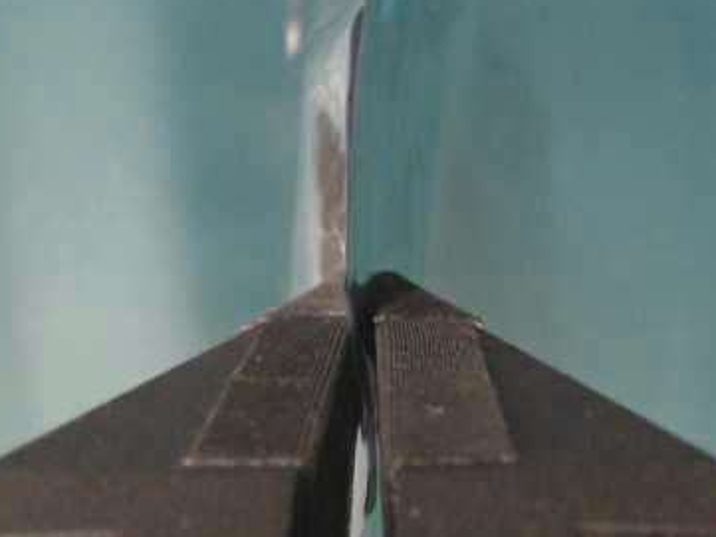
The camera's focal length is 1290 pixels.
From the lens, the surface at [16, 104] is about thirty-two centimetres away.
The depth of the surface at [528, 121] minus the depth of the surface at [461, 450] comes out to twenty-three centimetres.
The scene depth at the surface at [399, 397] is eleven centimetres.
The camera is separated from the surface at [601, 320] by thirty-five centimetres.
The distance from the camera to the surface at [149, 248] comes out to thirty-four centimetres.
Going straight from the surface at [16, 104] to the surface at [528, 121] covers thirteen centimetres.
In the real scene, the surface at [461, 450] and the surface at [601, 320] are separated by twenty-six centimetres, point to point.
